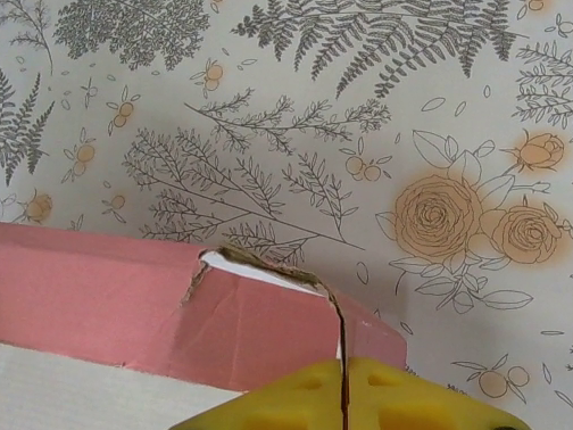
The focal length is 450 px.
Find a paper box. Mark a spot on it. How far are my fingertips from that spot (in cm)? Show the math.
Where the fingertips would meet: at (344, 380), depth ~ 9.3 cm
Paper box: at (157, 307), depth ~ 8.8 cm
Ahead = object depth - fingertip depth = 8.8 - 9.3 = -0.5 cm
Right of the fingertips ~ -3.7 cm
Down from the fingertips ~ -1.6 cm
Distance = sqrt(ahead**2 + right**2 + down**2) = sqrt((-0.5)**2 + (-3.7)**2 + (-1.6)**2) = 4.1 cm
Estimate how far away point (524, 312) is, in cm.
19.3
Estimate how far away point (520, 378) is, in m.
0.188
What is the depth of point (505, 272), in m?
0.198
